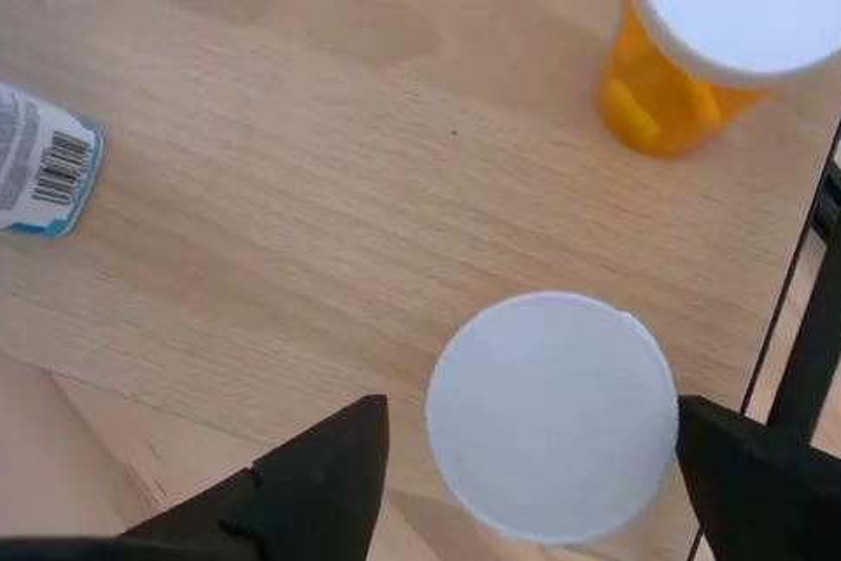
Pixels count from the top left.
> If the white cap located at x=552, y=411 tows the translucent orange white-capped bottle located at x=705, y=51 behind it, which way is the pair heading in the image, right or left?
Left
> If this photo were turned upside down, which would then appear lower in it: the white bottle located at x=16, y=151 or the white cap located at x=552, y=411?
The white bottle
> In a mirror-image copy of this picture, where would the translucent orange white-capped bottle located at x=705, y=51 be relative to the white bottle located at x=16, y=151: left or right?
Left
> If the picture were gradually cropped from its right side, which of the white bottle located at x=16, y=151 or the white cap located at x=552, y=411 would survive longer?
The white bottle
